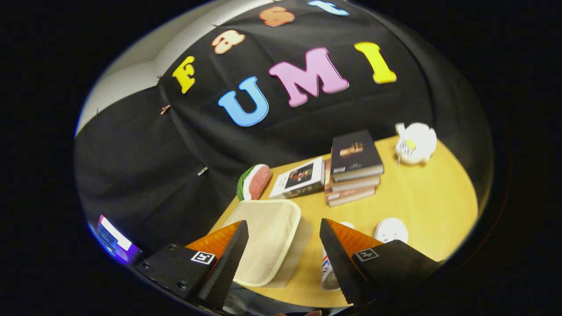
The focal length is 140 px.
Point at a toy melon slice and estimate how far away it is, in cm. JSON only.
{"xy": [255, 181], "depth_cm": 72.7}
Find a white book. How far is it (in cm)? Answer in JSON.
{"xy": [300, 177], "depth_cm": 62.1}
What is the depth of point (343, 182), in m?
0.44
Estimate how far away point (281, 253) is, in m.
0.25
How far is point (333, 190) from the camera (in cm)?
46.8
